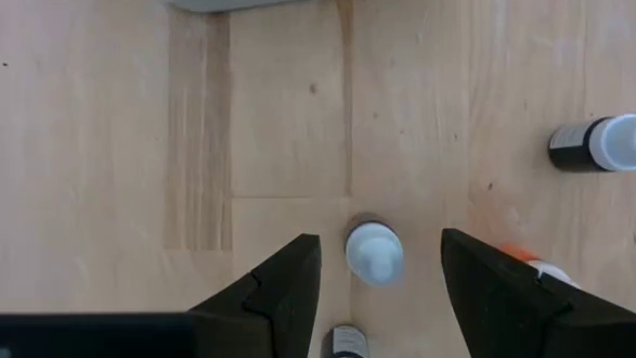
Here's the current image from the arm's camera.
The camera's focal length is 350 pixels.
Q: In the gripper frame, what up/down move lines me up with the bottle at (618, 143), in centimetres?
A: up 3.0
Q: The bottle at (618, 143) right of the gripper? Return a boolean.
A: True
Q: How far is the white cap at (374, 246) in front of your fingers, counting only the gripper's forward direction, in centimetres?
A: 1.0
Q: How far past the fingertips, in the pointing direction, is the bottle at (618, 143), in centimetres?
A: 0.6
